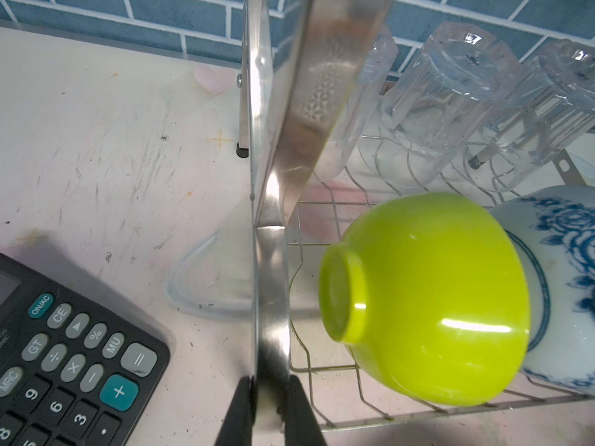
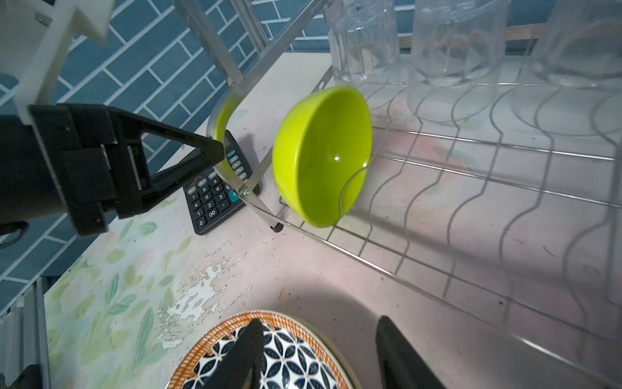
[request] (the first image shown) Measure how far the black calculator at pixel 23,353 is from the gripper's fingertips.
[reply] approx. 7.1 inches
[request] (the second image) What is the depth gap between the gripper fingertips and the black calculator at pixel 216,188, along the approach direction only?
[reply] approx. 10.5 inches
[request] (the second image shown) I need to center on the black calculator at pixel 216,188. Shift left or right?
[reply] left
